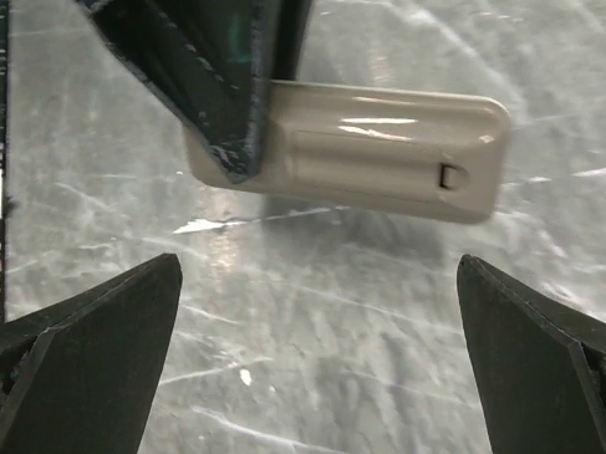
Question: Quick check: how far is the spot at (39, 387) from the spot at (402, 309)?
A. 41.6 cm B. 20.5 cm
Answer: B. 20.5 cm

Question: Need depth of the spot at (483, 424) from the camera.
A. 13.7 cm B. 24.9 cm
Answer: B. 24.9 cm

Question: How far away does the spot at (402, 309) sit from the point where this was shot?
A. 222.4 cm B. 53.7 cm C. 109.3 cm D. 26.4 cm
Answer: D. 26.4 cm

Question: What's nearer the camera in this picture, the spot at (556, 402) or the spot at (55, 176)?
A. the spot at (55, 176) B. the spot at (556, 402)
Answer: B. the spot at (556, 402)

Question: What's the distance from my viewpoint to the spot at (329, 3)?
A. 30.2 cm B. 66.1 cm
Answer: A. 30.2 cm

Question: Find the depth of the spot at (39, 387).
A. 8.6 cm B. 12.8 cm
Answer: A. 8.6 cm

